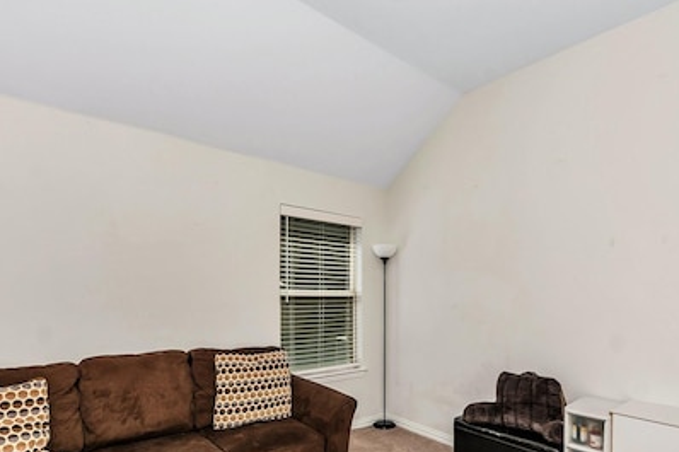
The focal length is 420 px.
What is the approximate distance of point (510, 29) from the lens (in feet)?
8.94

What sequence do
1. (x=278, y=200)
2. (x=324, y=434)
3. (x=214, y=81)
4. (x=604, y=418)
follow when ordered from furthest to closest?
(x=278, y=200) > (x=214, y=81) > (x=324, y=434) > (x=604, y=418)

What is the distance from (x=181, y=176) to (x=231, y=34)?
1048 mm

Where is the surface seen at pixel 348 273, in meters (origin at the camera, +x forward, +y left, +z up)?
(4.13, -0.12, -0.50)

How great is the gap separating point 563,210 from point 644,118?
0.69 meters

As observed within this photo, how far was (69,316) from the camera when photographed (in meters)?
2.70

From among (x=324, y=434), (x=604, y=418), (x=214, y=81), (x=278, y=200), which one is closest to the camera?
(x=604, y=418)

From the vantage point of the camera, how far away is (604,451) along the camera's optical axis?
2009 mm

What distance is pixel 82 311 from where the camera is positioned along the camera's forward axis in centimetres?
275

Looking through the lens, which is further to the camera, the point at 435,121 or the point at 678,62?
the point at 435,121

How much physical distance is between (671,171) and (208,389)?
311 centimetres

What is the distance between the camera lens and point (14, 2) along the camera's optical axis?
7.73ft

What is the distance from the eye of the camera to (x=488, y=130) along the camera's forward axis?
131 inches

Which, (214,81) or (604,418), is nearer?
(604,418)

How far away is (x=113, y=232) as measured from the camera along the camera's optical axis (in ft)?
9.56

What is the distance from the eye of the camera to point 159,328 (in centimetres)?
299

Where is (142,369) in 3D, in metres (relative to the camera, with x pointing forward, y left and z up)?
(2.61, 1.19, -0.90)

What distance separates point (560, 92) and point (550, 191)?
0.67 metres

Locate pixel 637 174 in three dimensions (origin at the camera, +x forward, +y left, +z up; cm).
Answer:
(239, -181, 30)

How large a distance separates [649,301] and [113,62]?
11.2ft

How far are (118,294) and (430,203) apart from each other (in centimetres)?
257

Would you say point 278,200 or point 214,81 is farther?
point 278,200

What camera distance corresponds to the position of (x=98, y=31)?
254 centimetres
